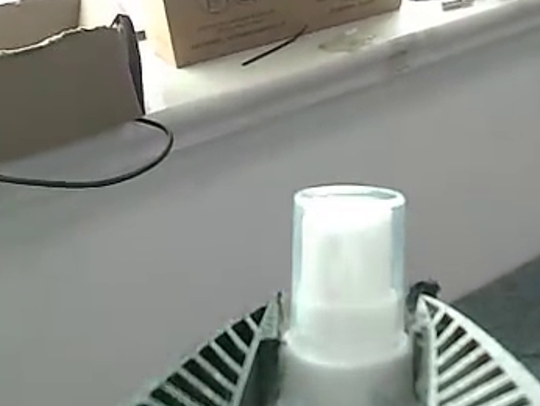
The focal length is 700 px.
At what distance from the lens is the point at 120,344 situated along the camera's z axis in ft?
1.537

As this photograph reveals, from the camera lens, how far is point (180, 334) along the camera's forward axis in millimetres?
490

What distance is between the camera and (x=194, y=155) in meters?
0.449

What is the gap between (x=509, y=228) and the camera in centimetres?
62.5

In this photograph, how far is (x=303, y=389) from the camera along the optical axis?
126 millimetres

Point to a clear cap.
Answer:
(347, 247)

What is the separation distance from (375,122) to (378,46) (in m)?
0.065

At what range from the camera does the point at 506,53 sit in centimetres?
54.4

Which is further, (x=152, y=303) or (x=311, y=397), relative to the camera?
(x=152, y=303)

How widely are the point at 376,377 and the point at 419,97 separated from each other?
42.0 centimetres

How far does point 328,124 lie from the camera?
0.489 m

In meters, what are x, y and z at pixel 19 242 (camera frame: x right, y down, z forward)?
(-0.143, 0.023, 0.415)

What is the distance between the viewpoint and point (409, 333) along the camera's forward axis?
0.128 m

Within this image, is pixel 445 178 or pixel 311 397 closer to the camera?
pixel 311 397

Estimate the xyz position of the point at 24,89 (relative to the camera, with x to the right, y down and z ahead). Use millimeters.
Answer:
(-113, -52, 335)

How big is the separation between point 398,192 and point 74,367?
266 millimetres

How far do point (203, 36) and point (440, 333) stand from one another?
37.8 cm

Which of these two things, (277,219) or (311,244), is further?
(277,219)
